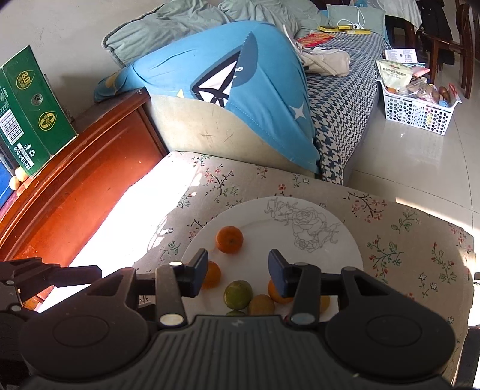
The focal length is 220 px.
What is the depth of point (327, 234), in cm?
22.9
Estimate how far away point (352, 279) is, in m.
0.07
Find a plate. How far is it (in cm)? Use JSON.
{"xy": [330, 240], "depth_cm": 22.5}
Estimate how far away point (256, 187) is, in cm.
31.8
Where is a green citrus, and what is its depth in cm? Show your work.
Position in the image: (238, 295)
Endpoints: (223, 295), (253, 295)
Span in pixels = 253 − 223 = 30 px
Physical span ≈ 2.9 cm
Depth = focal length × physical span / span in pixels = 220 × 2.9 / 30 = 21.3 cm
